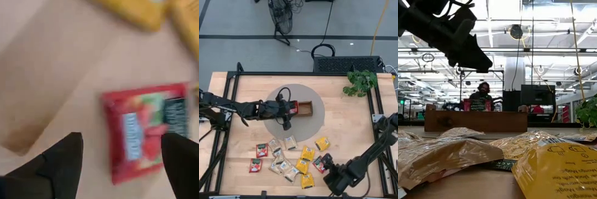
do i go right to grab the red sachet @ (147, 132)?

Yes.

